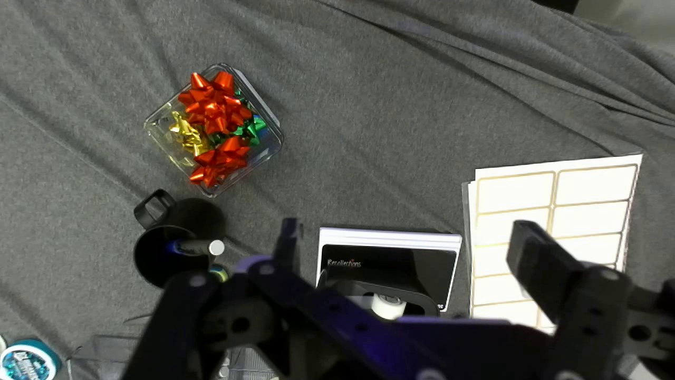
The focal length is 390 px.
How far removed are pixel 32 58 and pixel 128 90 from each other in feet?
0.349

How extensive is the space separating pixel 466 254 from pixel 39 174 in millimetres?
577

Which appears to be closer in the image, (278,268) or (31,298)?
(278,268)

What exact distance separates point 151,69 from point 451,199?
1.337 ft

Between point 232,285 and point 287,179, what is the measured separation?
0.396m

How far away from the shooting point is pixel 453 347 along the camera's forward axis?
8.8 centimetres

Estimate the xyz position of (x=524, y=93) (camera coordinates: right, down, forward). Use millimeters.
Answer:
(230, -121, 477)

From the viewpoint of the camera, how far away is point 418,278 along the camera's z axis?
556 mm

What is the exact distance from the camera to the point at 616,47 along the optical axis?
1.507 ft

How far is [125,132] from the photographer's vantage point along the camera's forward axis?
476 mm

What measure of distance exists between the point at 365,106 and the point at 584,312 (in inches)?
16.08

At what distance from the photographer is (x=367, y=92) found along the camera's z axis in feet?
1.541

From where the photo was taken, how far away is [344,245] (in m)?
0.536

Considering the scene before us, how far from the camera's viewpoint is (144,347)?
84mm

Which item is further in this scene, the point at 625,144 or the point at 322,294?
the point at 625,144

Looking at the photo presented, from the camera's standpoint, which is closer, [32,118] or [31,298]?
[32,118]

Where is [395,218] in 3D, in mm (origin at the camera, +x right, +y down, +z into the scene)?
(80, 37, 534)

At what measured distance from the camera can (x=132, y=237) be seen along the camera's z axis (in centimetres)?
53.0

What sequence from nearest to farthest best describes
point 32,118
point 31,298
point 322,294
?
point 322,294, point 32,118, point 31,298

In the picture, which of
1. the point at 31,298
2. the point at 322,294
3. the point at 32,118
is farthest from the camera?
the point at 31,298

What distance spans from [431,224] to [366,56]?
24.1cm

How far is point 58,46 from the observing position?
1.437 feet

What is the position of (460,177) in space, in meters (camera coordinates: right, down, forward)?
(0.163, -0.020, 0.515)
